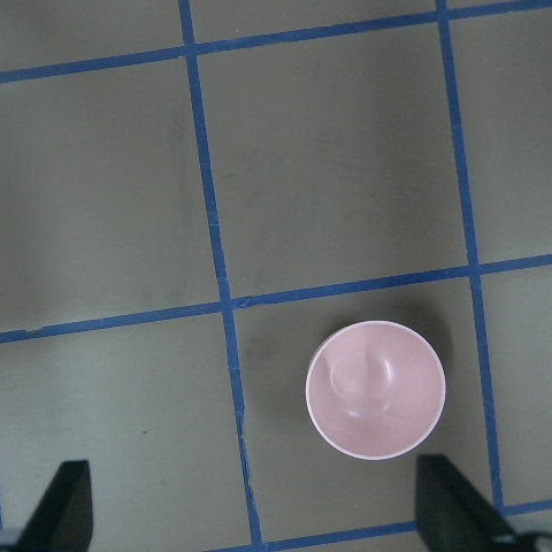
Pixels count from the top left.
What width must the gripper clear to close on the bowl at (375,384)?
About 0.12 m.
